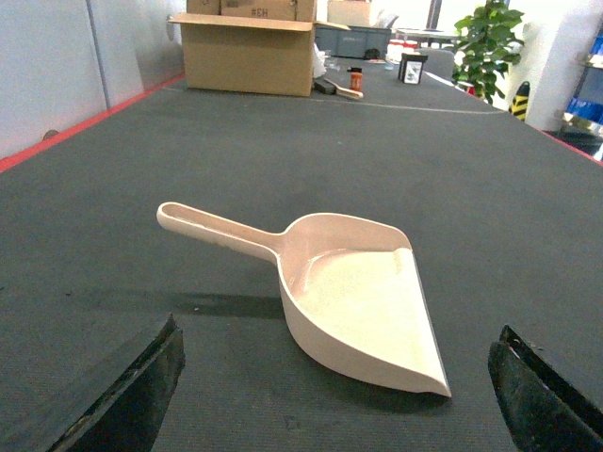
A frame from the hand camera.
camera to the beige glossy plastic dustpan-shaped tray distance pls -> The camera is 416 millimetres from the beige glossy plastic dustpan-shaped tray.
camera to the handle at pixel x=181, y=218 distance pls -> The camera is 388 millimetres from the handle at pixel x=181, y=218.
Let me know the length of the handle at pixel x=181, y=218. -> 126 millimetres or so.
